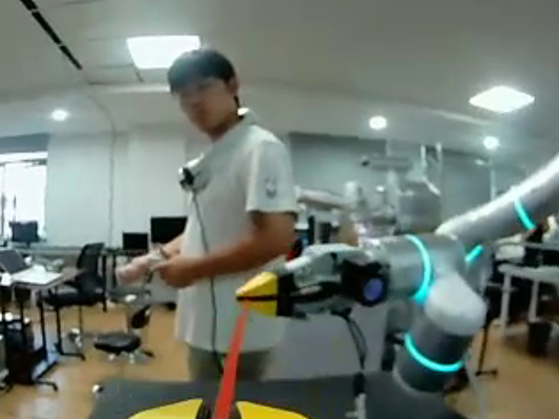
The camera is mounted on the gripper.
Q1. How far does the spot at (x=398, y=247) lie from the point of view of this shot?
A1. 54 cm

Q2. Compute the depth of the spot at (x=75, y=70) in camera coordinates.
A2. 300 cm

Q3. Could you estimate how far the spot at (x=112, y=157) is from the camera?
A3. 463 cm

Q4. Estimate the real-world distance between the spot at (x=398, y=247) and the spot at (x=31, y=160).
A4. 534 cm

Q5. Compute the depth of the spot at (x=31, y=160) in camera coordinates.
A5. 440 cm

